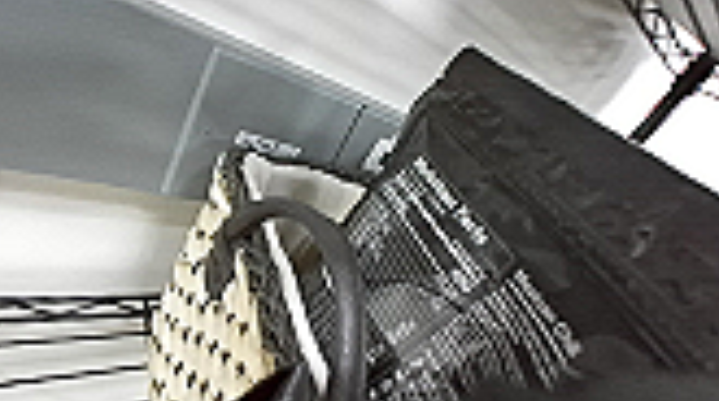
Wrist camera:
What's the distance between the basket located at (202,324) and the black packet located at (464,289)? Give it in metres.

The black packet located at (464,289) lies at a distance from the basket located at (202,324) of about 0.158 m.

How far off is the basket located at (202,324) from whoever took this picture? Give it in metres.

From the lens, the basket located at (202,324) is about 0.235 m away.

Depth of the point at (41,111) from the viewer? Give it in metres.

The point at (41,111) lies at roughly 0.238 m from the camera.

